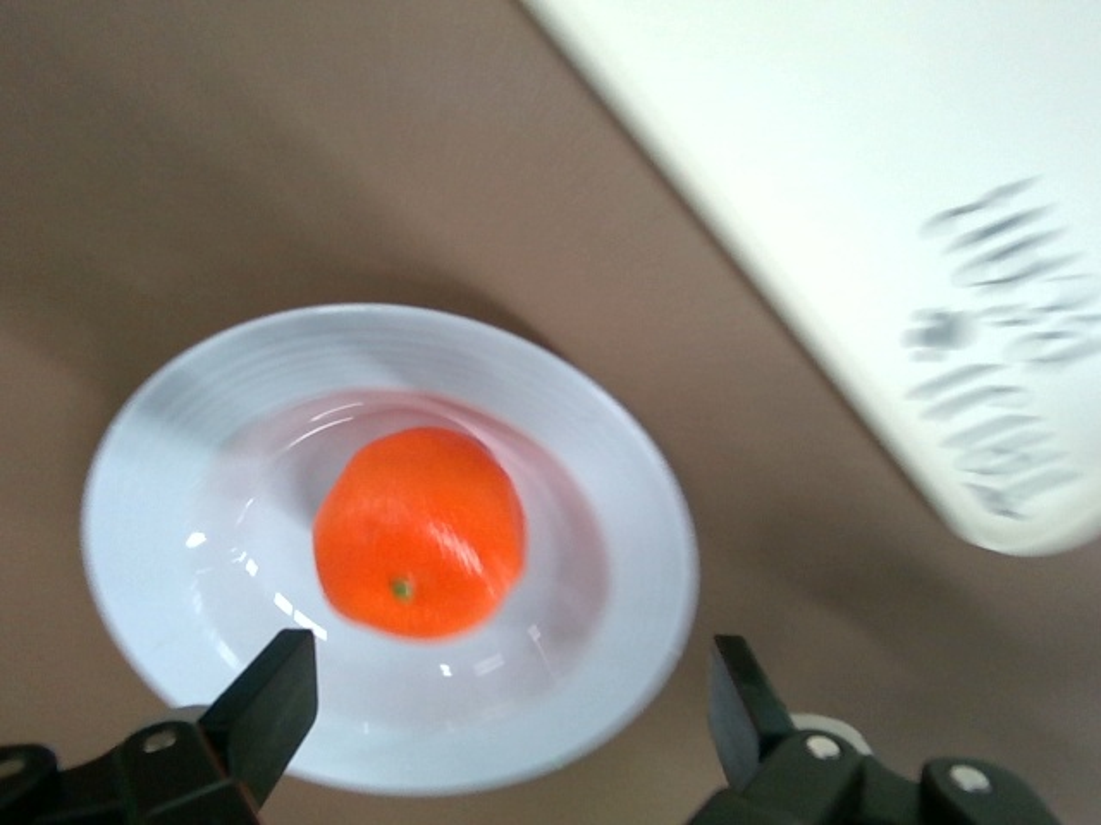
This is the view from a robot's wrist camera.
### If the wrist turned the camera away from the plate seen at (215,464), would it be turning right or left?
right

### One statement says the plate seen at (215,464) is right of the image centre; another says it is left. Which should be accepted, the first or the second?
the second

